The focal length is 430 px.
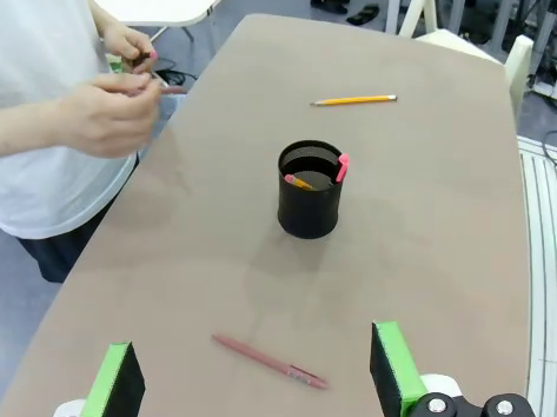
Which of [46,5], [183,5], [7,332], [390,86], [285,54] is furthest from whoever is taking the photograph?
[7,332]

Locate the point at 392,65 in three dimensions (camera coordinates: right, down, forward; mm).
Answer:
(232, -287, 807)

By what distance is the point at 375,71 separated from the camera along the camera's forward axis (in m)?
0.80

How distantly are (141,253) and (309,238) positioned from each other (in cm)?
22.3

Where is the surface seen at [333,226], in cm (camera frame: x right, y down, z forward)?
(7.4, 2.4, 57.0)

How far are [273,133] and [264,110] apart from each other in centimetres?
6.3

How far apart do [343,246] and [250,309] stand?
0.15m

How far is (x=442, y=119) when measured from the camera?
0.71 metres

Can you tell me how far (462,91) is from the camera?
76.4 centimetres

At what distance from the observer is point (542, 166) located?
82.9 centimetres

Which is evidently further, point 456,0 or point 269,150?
point 456,0

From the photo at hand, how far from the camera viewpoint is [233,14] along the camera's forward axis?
2.82 meters

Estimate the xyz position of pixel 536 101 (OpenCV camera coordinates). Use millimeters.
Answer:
(1614, -669, 2274)

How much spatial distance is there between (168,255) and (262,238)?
0.410 feet

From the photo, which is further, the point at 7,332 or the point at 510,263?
the point at 7,332

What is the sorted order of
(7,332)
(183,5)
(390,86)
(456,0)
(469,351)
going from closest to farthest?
(469,351)
(390,86)
(183,5)
(7,332)
(456,0)

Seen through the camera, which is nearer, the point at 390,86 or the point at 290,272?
the point at 290,272

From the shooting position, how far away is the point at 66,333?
472 mm

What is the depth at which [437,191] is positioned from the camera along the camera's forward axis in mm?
609

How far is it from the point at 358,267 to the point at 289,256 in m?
0.09

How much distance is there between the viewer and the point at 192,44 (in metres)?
2.60

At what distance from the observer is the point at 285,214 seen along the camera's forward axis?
0.54m

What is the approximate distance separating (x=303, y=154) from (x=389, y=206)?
0.15 meters
